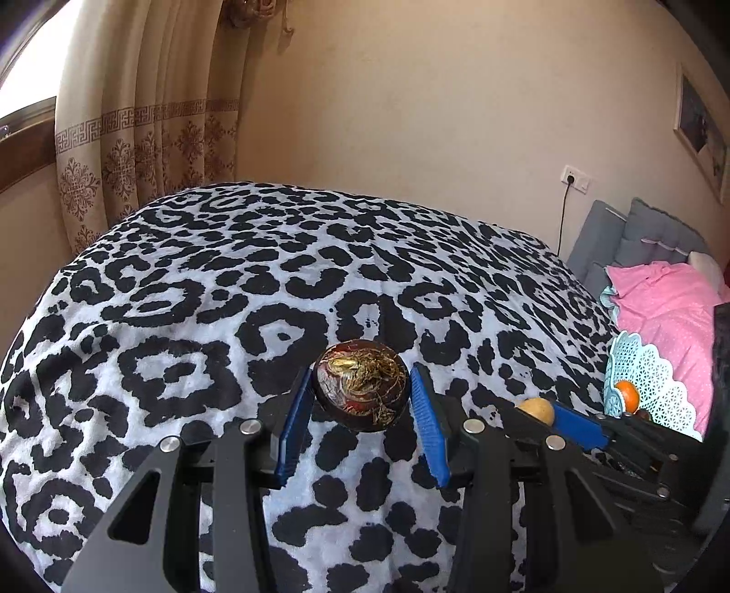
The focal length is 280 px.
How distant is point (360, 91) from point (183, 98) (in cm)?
65.5

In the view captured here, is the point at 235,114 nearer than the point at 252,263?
No

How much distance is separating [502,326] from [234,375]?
0.798 ft

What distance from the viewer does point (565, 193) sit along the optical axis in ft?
3.27

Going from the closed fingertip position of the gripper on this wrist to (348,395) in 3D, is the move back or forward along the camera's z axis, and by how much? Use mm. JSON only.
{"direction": "back", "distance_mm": 26}

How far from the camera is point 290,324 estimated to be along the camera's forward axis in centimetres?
21.2

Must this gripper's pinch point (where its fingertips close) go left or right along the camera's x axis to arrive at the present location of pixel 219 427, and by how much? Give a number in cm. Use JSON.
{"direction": "left", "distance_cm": 8.5}

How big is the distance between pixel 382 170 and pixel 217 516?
3.882 ft

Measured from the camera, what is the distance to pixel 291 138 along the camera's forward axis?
3.285ft

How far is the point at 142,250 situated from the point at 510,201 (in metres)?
1.29

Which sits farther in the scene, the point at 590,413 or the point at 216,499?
the point at 590,413

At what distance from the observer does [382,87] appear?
0.86m

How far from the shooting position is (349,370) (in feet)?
0.36

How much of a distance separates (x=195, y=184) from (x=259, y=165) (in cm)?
38.4

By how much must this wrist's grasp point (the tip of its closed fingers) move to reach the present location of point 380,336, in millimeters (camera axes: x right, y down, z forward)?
(15, -7, 92)

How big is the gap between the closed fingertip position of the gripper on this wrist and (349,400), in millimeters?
27

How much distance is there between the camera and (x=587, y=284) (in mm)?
1035

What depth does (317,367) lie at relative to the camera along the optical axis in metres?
0.12

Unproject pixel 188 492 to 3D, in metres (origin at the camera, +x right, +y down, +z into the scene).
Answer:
(-0.049, 0.054, 0.054)

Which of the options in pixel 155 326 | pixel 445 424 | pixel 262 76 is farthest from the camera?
pixel 262 76

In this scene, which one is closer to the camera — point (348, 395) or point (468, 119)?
point (348, 395)

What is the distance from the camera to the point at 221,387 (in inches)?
6.34

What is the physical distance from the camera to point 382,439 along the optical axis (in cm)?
16.0

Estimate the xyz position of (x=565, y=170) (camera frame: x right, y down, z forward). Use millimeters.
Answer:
(936, -603, 935)

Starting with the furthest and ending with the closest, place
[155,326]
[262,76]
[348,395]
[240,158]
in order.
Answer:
[240,158] > [262,76] > [155,326] > [348,395]

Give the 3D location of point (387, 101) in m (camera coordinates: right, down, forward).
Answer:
(0.098, -0.778, 0.890)

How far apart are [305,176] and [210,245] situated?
952 millimetres
